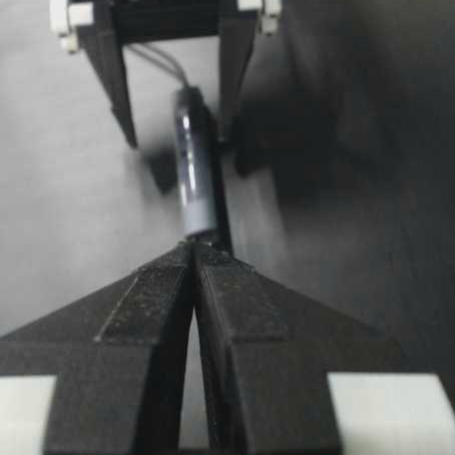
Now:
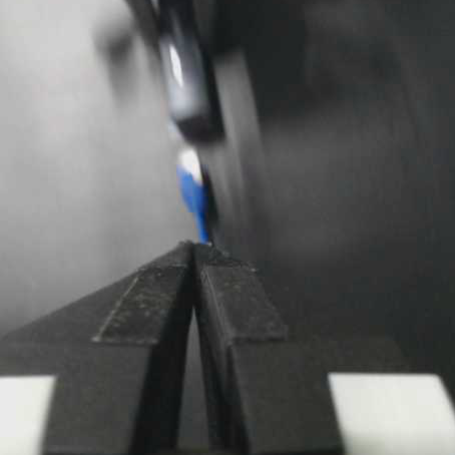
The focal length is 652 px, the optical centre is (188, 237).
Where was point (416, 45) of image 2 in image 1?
[410, 199]
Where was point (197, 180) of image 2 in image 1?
hidden
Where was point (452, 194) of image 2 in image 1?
[445, 336]
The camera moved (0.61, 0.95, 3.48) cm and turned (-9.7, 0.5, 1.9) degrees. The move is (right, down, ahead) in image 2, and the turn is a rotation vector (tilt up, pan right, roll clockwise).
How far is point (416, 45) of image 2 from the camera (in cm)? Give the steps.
Match in image 1: (410, 199)
Lens distortion: small
Corrected for the turn = (410, 199) rotated by (9.7, -0.5, -1.9) degrees = (406, 79)
Disparity in y = 79 - 45 = 34 px
Pixels from centre = 79 - 237 = -158 px
Depth = (focal length * move down - pixels from centre * move ahead) / disparity = (652 * 0.95 - (-158) * 3.48) / 34 = (619.4 - (-549.84)) / 34 = 1169.24 / 34 = 34.4 cm
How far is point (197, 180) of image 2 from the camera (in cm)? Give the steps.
Match in image 1: hidden, so can't triangulate
Estimated depth: about 33.7 cm
